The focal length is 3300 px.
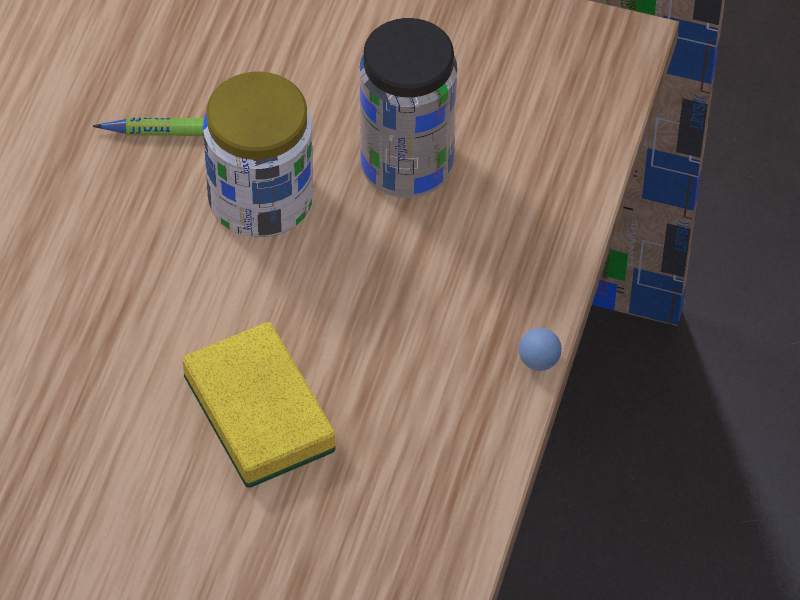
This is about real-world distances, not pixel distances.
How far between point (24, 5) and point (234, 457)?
48.2 cm

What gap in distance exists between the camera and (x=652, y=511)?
10.606 ft

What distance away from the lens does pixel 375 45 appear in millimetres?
2503

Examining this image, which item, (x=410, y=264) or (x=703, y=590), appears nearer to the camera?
(x=410, y=264)

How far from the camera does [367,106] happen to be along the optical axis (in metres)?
2.52

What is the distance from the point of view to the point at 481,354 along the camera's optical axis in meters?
2.52

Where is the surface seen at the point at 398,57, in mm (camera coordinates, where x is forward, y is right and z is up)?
(2497, -1, 183)

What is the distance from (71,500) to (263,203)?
0.28 metres

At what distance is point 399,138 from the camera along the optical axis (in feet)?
8.30

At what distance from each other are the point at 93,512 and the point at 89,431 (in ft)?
0.23

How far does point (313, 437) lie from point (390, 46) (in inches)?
12.02

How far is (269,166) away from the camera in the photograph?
2.50 m

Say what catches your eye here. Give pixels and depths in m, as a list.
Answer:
- jar [407, 108]: 2.498 m

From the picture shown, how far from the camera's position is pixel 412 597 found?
2395 millimetres

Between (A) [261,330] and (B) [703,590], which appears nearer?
(A) [261,330]

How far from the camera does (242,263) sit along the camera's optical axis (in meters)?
2.56

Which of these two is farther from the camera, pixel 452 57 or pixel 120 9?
pixel 120 9

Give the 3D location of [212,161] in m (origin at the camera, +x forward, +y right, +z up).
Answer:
(2.518, -0.143, 0.106)
